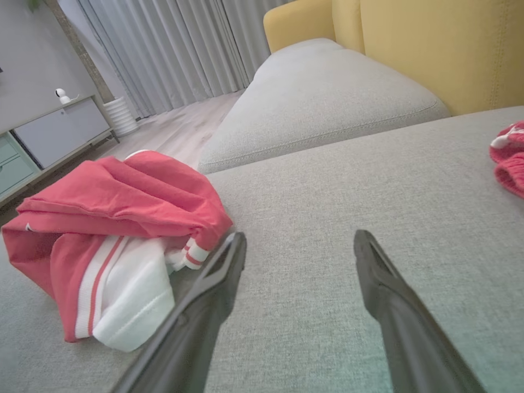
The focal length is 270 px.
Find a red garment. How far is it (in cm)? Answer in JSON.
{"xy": [144, 197], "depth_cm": 19.8}
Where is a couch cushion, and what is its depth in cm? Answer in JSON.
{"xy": [323, 97], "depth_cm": 61.4}
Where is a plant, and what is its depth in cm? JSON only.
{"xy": [105, 93], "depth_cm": 284.1}
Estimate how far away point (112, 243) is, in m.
0.203
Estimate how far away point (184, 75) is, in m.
3.352
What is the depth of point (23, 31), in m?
2.188
